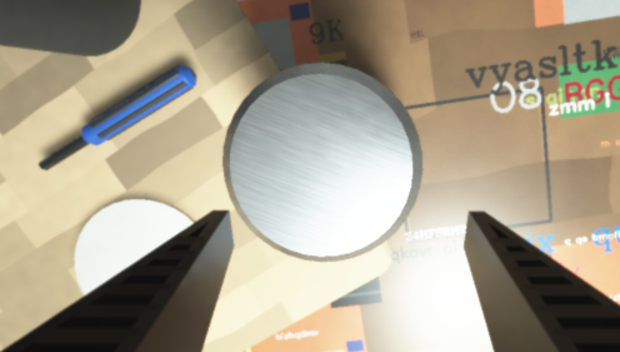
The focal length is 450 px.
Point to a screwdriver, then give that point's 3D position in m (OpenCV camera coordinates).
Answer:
(128, 113), at (-0.103, -0.035, 0.271)

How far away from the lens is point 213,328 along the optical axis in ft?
0.999

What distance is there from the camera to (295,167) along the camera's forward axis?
163mm

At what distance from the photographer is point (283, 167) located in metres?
0.164

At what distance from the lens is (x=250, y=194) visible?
0.549ft

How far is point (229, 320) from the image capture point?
30.2 centimetres

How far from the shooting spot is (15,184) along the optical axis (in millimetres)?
306

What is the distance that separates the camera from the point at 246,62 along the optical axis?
0.884 feet

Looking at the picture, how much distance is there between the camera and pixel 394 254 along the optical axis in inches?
10.93

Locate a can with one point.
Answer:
(323, 162)
